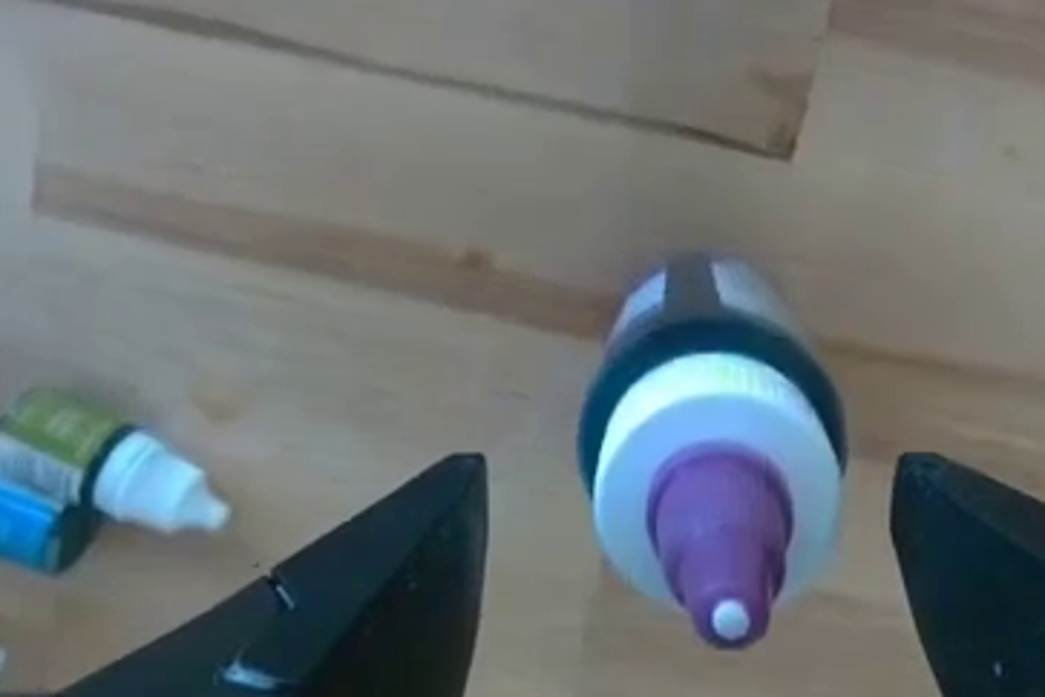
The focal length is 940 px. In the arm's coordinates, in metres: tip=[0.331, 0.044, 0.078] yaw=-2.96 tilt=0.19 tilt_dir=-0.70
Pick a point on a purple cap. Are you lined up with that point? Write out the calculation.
Purple cap: pixel (721, 465)
Going straight down, the gripper lands at: (715, 508)
Gap right in the image ~ 0.000 m
Gap up in the image ~ 0.009 m
Image right, in the arm's axes = (cos(yaw), sin(yaw)) = (cos(-2.96), sin(-2.96)) = (-0.984, -0.181)
Image up, in the arm's axes = (-sin(yaw), cos(yaw)) = (0.181, -0.984)
Move = gap right * image right + gap up * image up = 0.000 * (-0.984, -0.181) + 0.009 * (0.181, -0.984) = (0.002, -0.009) m
Goal = tip + move = (0.331, 0.044) + (0.002, -0.009) = (0.333, 0.035) m
Length of the move = sqrt(0.002**2 + (-0.009)**2) = 0.009 m
Lined up (within 0.02 m)? 0.009 < 0.02, so yes
